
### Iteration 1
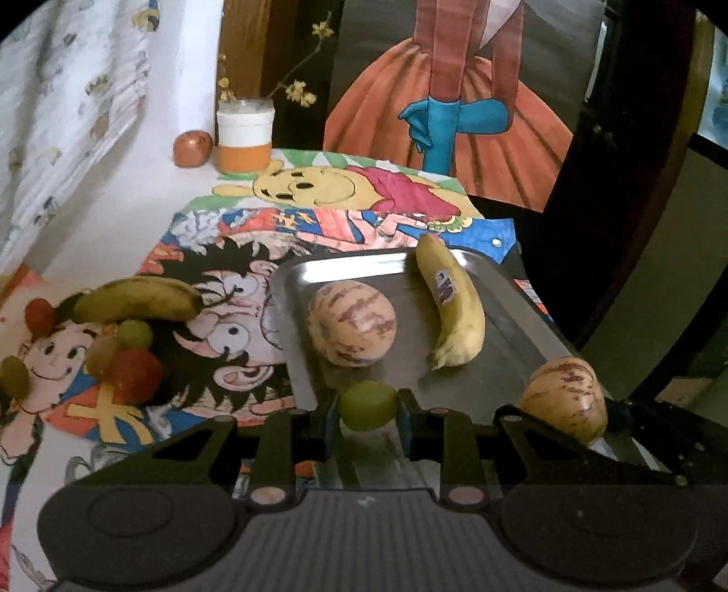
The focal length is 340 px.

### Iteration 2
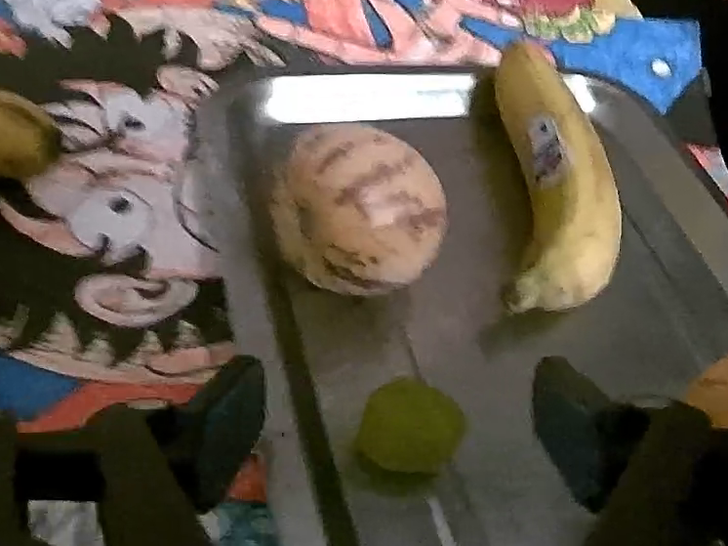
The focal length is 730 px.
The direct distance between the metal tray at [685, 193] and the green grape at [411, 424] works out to 6.9 in.
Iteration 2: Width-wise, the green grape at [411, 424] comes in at 1.0 in.
